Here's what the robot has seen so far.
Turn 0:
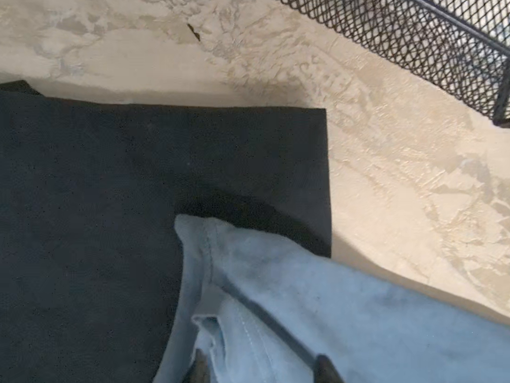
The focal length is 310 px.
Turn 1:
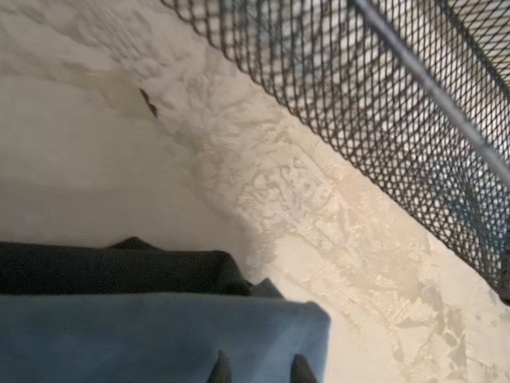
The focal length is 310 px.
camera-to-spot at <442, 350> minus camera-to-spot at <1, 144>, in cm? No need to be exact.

13

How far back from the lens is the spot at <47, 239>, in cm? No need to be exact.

13

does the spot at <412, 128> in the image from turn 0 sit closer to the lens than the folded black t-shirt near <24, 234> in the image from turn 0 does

no

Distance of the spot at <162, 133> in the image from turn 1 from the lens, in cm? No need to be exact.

16

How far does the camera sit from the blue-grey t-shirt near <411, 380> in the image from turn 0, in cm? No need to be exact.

22

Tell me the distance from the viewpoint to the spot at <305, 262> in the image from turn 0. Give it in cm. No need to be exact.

20

